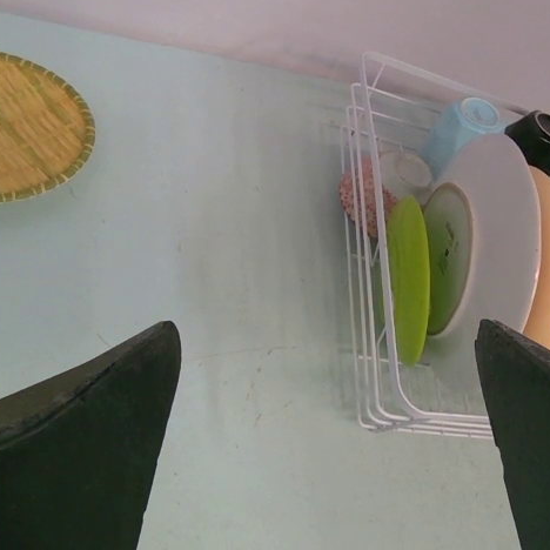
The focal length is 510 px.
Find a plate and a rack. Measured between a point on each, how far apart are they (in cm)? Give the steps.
Plate: at (404, 223), depth: about 41.6 cm
Rack: at (401, 96), depth: about 74.3 cm
Gap across the image: about 22.1 cm
Depth gap = 74.3 - 41.6 = 32.7 cm
Distance = sqrt(gap across the image^2 + depth gap^2) = sqrt(22.1^2 + 32.7^2) = 39.5 cm
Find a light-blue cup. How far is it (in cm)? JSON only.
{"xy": [470, 118], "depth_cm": 53.9}
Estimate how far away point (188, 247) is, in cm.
46.6
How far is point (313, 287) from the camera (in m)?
0.50
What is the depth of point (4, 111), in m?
0.46
